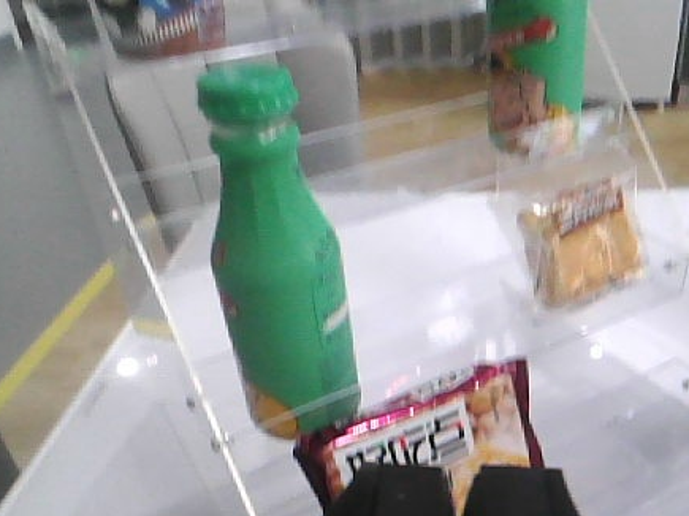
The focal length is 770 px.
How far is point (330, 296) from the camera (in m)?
0.400
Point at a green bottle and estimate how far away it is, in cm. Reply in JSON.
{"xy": [276, 252], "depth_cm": 37.7}
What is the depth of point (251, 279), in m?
0.380
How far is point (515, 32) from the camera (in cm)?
48.8
